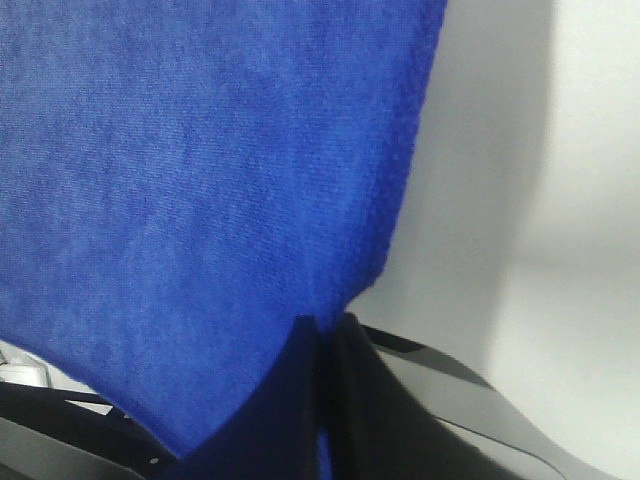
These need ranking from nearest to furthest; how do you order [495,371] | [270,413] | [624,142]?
[270,413] → [624,142] → [495,371]

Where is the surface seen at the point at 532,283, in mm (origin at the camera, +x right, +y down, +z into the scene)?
(64, 18, 152)

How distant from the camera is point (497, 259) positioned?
155 mm

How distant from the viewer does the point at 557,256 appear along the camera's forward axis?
14.5cm

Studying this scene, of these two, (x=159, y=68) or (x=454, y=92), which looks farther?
(x=159, y=68)

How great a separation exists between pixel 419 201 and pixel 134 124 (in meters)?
0.119

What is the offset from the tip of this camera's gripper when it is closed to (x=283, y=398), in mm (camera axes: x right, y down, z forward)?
(-6, -3, -39)

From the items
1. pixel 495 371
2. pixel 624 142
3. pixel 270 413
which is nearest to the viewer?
pixel 270 413

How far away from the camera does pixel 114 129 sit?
0.683ft

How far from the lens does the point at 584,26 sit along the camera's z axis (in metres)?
0.124

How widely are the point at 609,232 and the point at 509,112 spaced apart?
4.2 centimetres

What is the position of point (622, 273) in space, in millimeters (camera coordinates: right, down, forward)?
(82, 14, 138)

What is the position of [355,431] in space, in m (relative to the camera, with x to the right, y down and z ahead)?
(0.005, 0.030, 0.072)

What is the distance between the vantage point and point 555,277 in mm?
148

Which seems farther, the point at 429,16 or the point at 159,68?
the point at 159,68

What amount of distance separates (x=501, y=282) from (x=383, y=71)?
74mm

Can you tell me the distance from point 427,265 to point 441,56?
0.067 m

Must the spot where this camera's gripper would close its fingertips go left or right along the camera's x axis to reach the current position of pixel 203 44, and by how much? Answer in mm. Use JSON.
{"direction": "left", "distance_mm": 42}

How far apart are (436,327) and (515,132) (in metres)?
0.072

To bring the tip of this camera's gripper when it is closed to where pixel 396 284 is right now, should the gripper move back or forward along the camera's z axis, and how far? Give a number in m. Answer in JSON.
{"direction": "forward", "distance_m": 0.058}

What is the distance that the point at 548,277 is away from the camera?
149 mm

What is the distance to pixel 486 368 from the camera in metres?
0.169

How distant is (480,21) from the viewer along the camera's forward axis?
13.6 cm

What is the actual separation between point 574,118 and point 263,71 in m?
0.095

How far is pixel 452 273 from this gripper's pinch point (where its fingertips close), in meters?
0.064

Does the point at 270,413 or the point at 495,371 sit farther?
the point at 495,371

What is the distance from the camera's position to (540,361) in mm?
158
